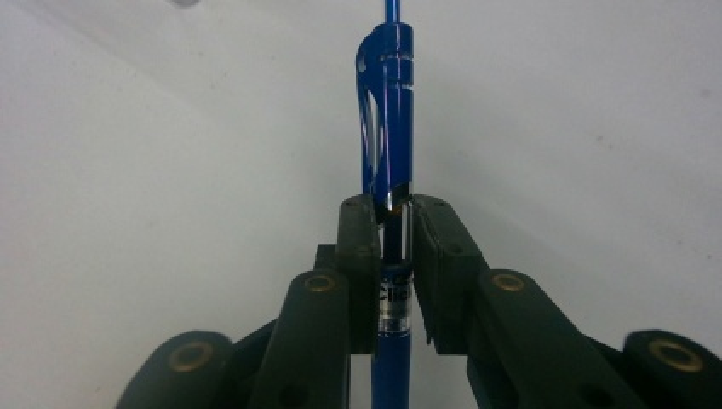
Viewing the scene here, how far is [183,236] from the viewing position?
5.93 inches

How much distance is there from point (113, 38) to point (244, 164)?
89 millimetres

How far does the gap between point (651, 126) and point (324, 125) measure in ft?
0.449

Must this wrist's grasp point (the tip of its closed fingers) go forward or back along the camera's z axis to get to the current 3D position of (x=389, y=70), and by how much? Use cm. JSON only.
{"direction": "back", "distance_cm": 2.5}

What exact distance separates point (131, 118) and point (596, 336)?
8.27 inches

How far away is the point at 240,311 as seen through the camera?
14.5cm

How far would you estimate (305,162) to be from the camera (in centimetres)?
15.5

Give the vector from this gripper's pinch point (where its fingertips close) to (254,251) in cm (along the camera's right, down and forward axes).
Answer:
(-5.1, 1.3, 3.6)

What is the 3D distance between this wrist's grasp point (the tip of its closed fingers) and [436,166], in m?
0.052

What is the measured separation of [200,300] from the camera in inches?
5.74

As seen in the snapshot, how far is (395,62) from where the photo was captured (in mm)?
87

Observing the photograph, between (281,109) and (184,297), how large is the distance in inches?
3.40

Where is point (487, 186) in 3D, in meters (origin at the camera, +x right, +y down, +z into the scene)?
(0.052, -0.007, 0.151)

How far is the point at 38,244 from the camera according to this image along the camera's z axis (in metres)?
0.152

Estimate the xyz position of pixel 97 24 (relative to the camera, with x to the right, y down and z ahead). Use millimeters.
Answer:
(-121, -83, 170)

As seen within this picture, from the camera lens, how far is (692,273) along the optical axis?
14.3cm

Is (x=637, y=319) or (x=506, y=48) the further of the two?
(x=506, y=48)

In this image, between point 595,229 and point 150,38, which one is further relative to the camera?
point 150,38

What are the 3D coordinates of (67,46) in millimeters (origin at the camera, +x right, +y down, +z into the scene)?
(-134, -72, 168)

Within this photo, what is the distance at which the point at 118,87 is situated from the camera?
0.537 ft

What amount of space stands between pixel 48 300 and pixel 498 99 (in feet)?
0.663

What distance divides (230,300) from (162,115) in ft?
0.282

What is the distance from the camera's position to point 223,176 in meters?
0.155

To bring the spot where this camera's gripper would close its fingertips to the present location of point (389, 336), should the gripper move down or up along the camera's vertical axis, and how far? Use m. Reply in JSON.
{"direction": "down", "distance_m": 0.026}
